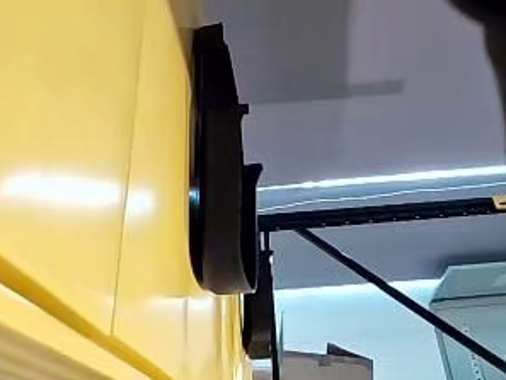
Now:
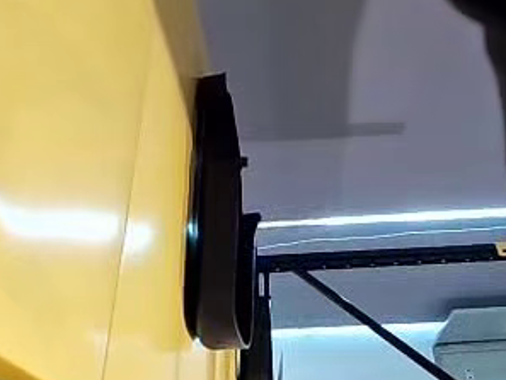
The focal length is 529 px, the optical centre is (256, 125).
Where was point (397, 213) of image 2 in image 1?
[395, 172]
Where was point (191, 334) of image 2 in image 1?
[198, 279]
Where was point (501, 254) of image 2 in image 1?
[498, 207]
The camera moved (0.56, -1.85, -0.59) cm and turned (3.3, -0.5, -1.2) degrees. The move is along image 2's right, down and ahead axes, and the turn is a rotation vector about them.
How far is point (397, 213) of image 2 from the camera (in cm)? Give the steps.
In image 1: (395, 172)
Lens distortion: small
With the camera's turn undone = (395, 172) rotated by (-3.3, 0.5, 1.2) degrees = (400, 206)
Shift in y = 206 - 213 = -7 px, too small to triangulate
Depth ≈ 140.4 cm
